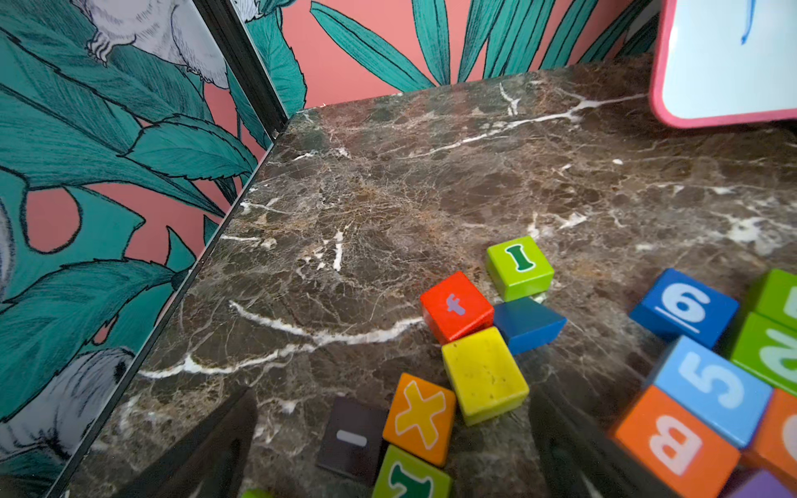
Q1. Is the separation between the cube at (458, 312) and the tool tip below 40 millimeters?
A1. No.

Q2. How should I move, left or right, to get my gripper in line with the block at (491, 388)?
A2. right

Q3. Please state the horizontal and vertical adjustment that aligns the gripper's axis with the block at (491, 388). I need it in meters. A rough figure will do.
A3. right: 0.04 / down: 0.02

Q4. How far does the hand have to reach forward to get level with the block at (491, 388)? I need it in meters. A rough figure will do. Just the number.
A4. 0.02

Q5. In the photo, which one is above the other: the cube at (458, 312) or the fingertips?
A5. The cube at (458, 312).

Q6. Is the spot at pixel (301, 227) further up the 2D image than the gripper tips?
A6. Yes.

